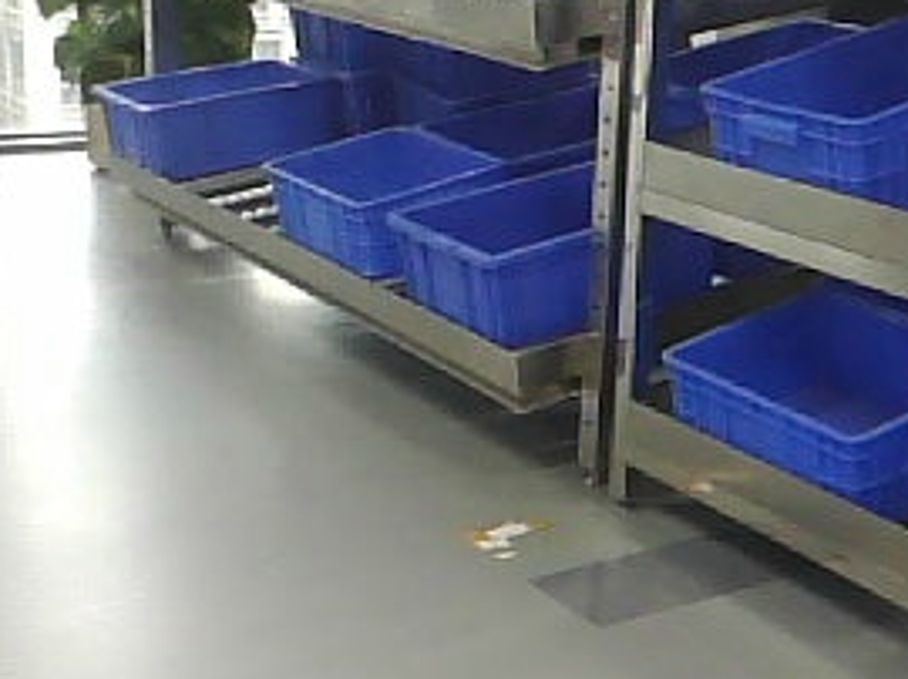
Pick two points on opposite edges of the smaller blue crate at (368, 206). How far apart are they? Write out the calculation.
Actual span ≈ 41.0 cm
Edges: (287, 230), (500, 169)
Apparent span = √((500 − 287)² + (230 − 169)²) = 222 px
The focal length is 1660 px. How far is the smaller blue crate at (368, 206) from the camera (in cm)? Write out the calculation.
Depth = focal length × actual span ÷ apparent span = 1660 × 41.0 ÷ 222 = 306.6 cm
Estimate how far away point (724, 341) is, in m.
2.348
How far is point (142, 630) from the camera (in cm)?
207.3
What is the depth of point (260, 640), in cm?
206.3
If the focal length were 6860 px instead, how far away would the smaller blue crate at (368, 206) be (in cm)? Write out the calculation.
Depth = focal length × actual span ÷ apparent span = 6860 × 41.0 ÷ 222 = 1266.9 cm
